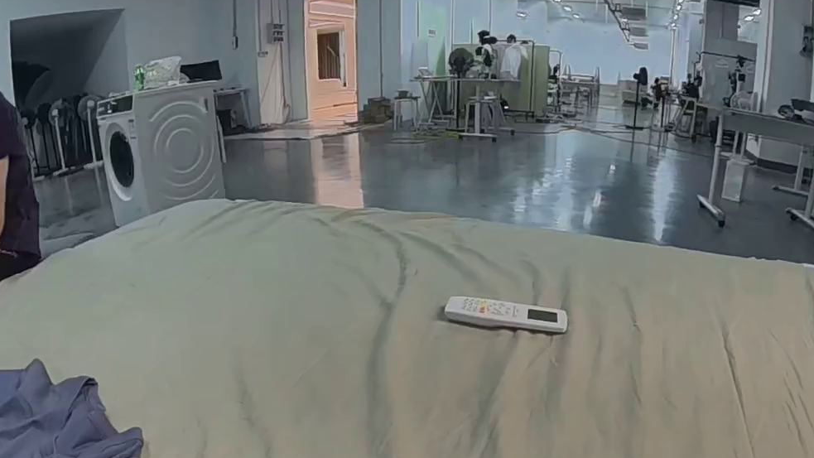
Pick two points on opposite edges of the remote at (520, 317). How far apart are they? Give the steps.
Actual size ≈ 15.8 cm
Endpoints: (445, 307), (566, 323)
Apparent size = √((566 - 445)² + (323 - 307)²) = 122 px
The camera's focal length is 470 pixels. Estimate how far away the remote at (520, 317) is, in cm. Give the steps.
Distance = focal length × actual size / apparent size = 470 × 15.8 / 122 = 60.9 cm
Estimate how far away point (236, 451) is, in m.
0.38
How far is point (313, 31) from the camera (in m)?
6.72
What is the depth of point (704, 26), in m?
5.62
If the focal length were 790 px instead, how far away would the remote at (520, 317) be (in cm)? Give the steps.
Distance = focal length × actual size / apparent size = 790 × 15.8 / 122 = 102.3 cm
